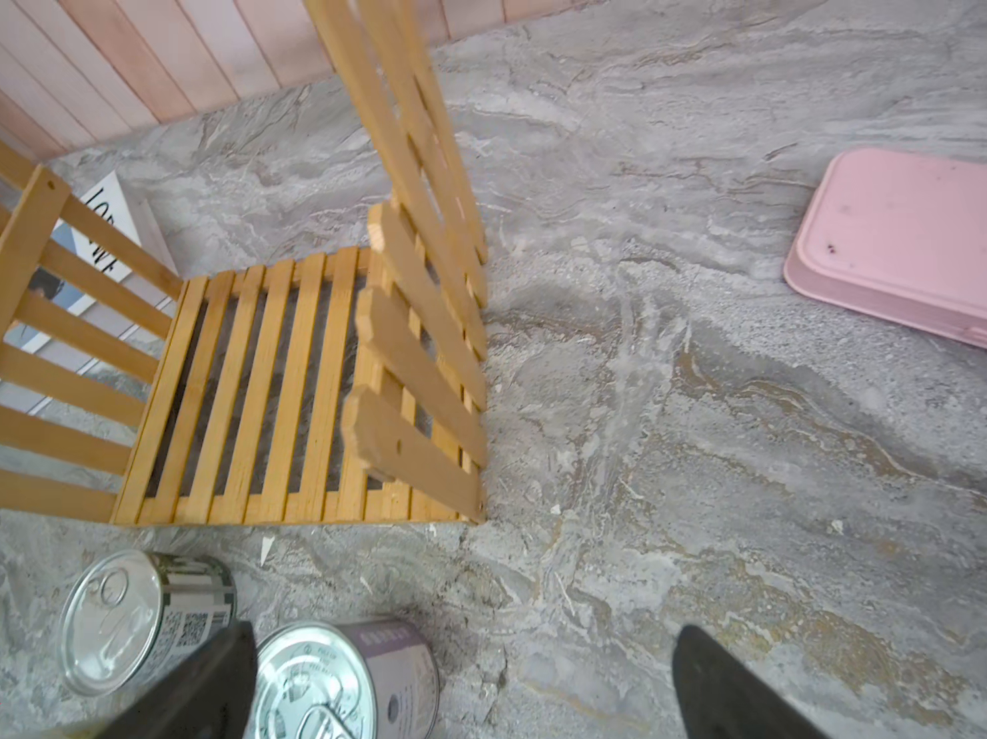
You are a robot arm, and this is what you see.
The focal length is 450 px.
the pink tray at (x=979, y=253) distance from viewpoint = 0.232 m
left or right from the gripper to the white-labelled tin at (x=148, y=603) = Left
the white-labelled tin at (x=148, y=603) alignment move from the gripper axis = Left by 0.186 m, then down by 0.133 m
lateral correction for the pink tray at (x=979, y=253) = Right
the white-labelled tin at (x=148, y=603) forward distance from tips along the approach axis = 0.120 m
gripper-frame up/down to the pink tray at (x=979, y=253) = Up by 0.045 m
